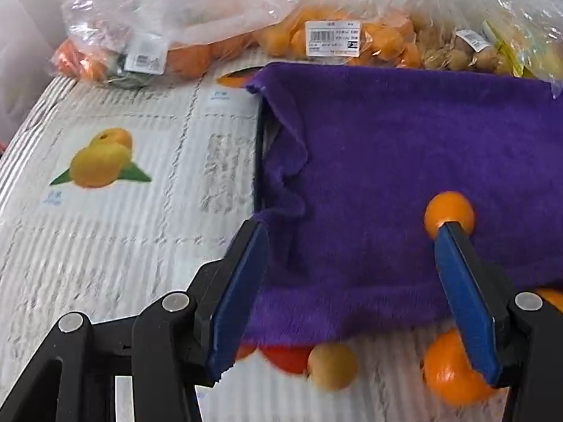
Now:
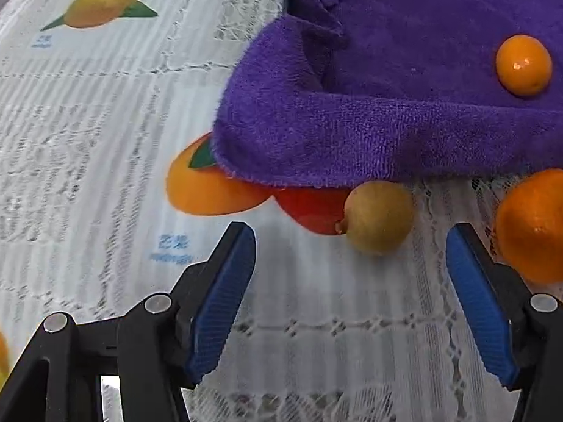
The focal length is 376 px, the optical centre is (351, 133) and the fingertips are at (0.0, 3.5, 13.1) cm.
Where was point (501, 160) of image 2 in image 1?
[430, 317]
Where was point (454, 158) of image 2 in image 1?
[392, 321]
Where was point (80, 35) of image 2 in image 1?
[86, 194]
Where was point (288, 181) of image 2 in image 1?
[268, 342]
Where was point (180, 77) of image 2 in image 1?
[177, 249]
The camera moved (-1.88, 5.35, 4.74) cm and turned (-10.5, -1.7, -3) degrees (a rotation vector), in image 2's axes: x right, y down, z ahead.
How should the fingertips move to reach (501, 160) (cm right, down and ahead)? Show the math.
Same point in image 1: (430, 317)
Lens distortion: too large to triangulate
Estimated depth ≈ 14.2 cm
Right of the camera ≈ 6.0 cm
Down from the camera ≈ 1.1 cm
From the fingertips = (right, down, depth) - fingertips = (6.0, 1.1, 14.2) - (0.0, 3.5, 13.1) = (6.0, -2.4, 1.1) cm
Would the fingertips close on that exact spot? no
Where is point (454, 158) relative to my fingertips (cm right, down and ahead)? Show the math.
Same point in image 1: (392, 321)
Lens distortion: too large to triangulate
Estimated depth ≈ 13.8 cm
Right of the camera = (x - centre x) * depth / focal length = (454 - 351) * 13.8 / 376 = 3.8 cm
Down from the camera = (y - centre y) * depth / focal length = (158 - 133) * 13.8 / 376 = 0.9 cm
From the fingertips = (right, down, depth) - fingertips = (3.8, 0.9, 13.8) - (0.0, 3.5, 13.1) = (3.8, -2.6, 0.7) cm
Would the fingertips close on that exact spot? no
